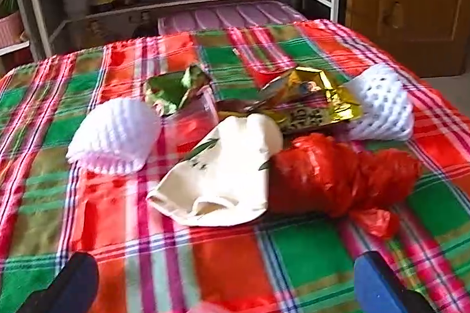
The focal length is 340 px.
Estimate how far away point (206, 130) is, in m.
0.30
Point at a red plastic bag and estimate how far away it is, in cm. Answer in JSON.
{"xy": [323, 175], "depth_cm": 19.3}
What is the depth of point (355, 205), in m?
0.20
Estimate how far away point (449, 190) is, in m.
0.23
